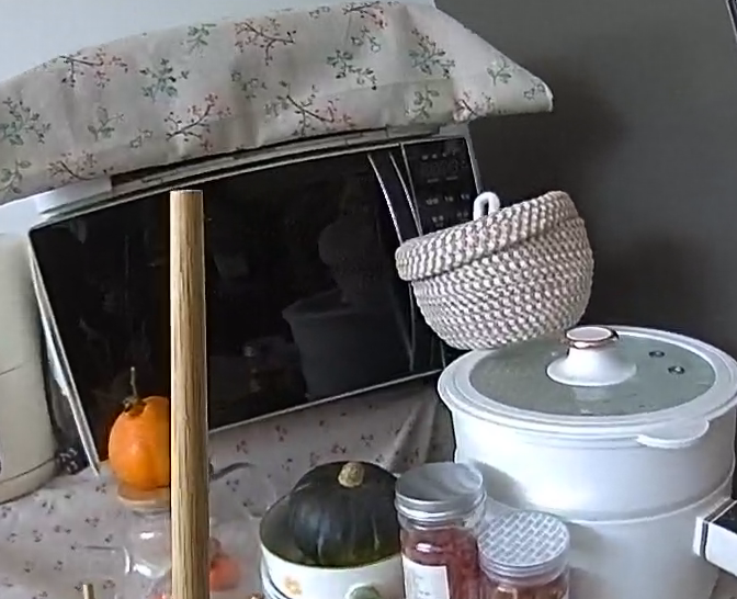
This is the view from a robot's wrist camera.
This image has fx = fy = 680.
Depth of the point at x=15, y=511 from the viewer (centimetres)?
Maybe 61.1 centimetres.
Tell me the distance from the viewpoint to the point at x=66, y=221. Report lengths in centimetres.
I'd say 56.6 centimetres.
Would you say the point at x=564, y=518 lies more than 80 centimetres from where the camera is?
No
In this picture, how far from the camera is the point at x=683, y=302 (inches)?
26.9 inches from the camera.
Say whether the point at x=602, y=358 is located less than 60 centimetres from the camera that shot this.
Yes
